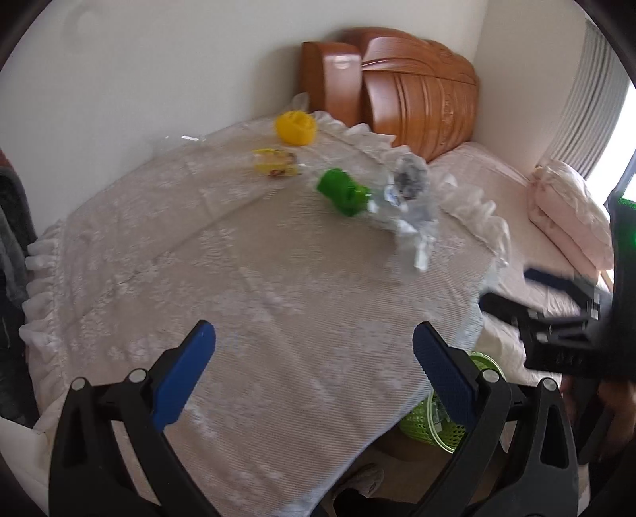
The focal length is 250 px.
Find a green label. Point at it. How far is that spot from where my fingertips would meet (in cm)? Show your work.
Where the fingertips would meet: at (313, 323), depth ≈ 13.1 cm
Green label: at (350, 193), depth ≈ 28.8 cm
Ahead = object depth - fingertip depth = 28.8 - 13.1 = 15.7 cm
Right of the fingertips ≈ 4.4 cm
Down from the fingertips ≈ -11.5 cm
Distance = √(ahead² + right² + down²) = √(15.7² + 4.4² + (-11.5)²) = 20.0 cm
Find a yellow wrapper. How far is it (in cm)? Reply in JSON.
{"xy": [274, 162], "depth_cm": 33.1}
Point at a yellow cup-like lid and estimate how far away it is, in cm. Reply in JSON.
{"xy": [296, 126], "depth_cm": 38.1}
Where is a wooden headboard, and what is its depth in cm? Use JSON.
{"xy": [410, 88], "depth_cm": 62.0}
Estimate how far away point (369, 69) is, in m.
0.502
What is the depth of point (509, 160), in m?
1.230
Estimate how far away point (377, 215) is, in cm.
26.4
